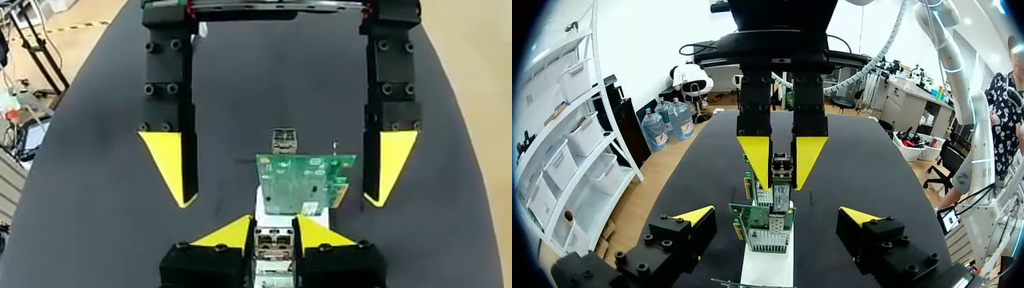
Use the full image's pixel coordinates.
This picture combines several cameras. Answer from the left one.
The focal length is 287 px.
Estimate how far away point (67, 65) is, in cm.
164.4
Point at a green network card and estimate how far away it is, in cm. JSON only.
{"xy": [305, 180], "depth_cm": 21.0}
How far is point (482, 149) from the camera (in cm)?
118.4
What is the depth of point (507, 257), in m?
0.838
